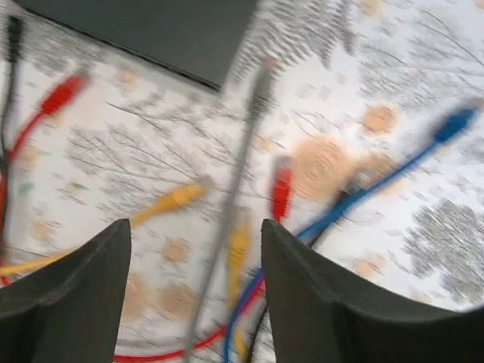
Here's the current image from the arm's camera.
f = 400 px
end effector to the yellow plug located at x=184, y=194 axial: 89 millimeters.
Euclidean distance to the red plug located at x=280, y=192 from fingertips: 139 millimeters.
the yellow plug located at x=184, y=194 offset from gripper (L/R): 9 millimeters to the left.
